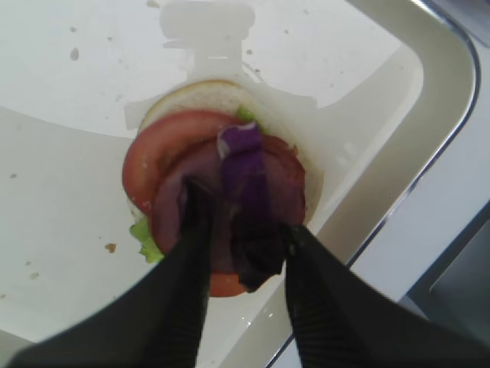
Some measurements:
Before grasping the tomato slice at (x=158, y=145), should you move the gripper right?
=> No
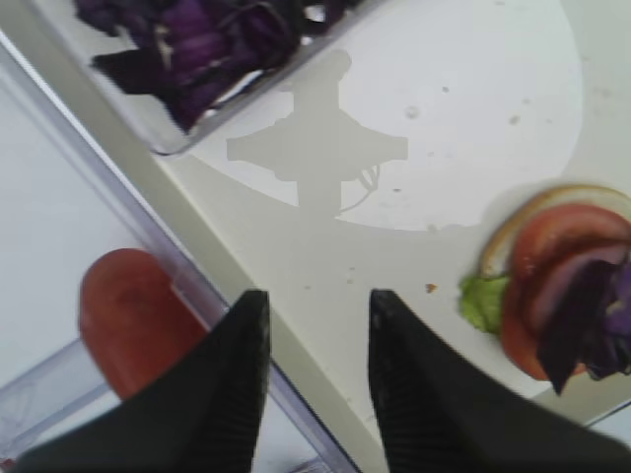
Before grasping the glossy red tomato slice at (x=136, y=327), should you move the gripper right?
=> No
